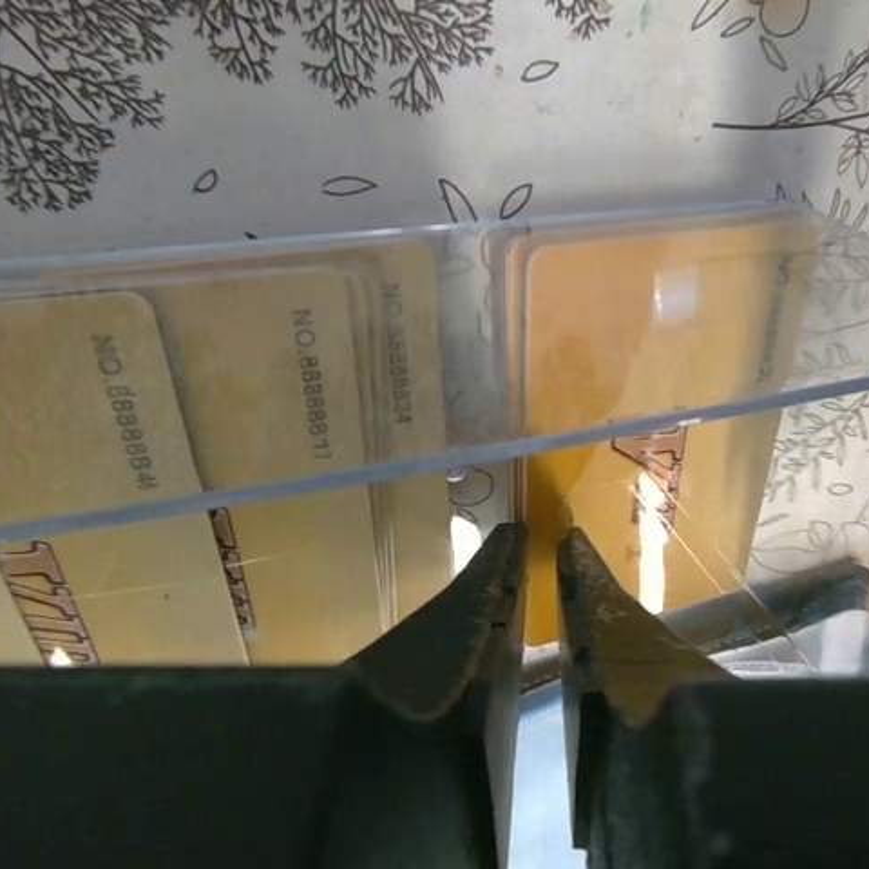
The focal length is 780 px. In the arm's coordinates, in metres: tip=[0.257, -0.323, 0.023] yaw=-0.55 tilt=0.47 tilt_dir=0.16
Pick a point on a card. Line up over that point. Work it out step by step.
Card: pixel (37, 372)
Where the gripper would land: (519, 506)
Error right in the picture: about -0.072 m
Error up in the picture: about 0.046 m
Picture right, in the arm's axes = (cos(yaw), sin(yaw)) = (cos(-0.55), sin(-0.55)) = (0.853, -0.523)
Picture up, in the arm's axes = (-sin(yaw), cos(yaw)) = (0.523, 0.853)
Move = error right * picture right + error up * picture up = -0.072 * (0.853, -0.523) + 0.046 * (0.523, 0.853) = (-0.037, 0.077) m
Goal = tip + move = (0.257, -0.323) + (-0.037, 0.077) = (0.220, -0.246) m
Length of the move = sqrt((-0.037)^2 + 0.077^2) = 0.085 m
Lined up to begin with (within 0.02 m)? 0.085 >= 0.02, so no
